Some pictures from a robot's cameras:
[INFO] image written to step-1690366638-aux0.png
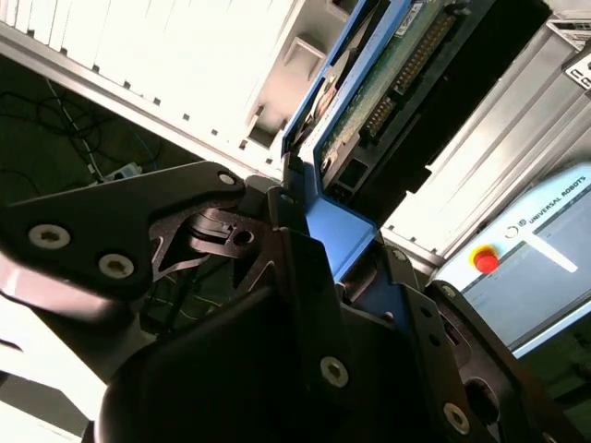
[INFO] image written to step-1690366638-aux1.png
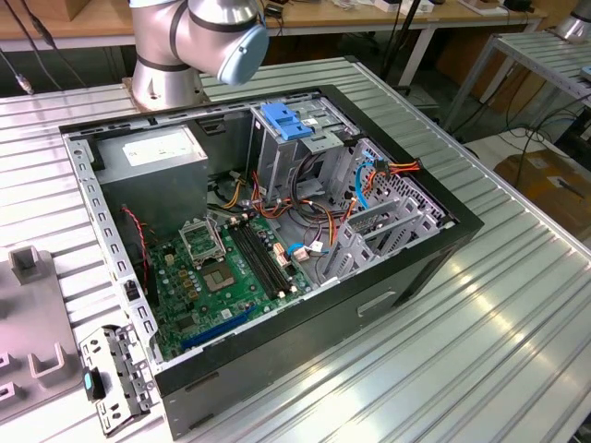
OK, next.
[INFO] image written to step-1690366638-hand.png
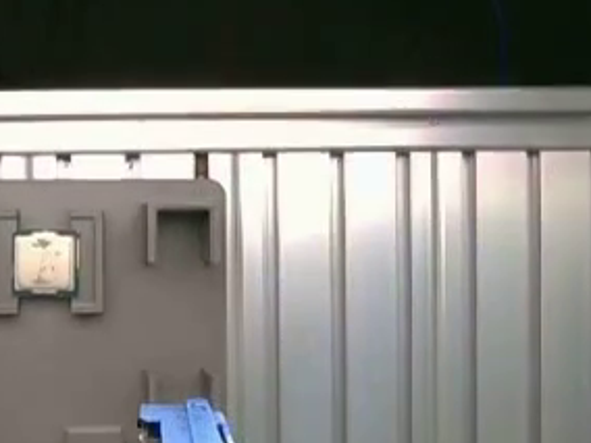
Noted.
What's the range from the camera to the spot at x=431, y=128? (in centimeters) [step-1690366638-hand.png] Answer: 51.0
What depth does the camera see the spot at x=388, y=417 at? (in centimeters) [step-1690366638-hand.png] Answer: 50.0
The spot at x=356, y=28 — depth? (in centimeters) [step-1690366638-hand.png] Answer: 138.0
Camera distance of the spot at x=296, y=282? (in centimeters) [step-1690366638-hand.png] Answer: 49.0
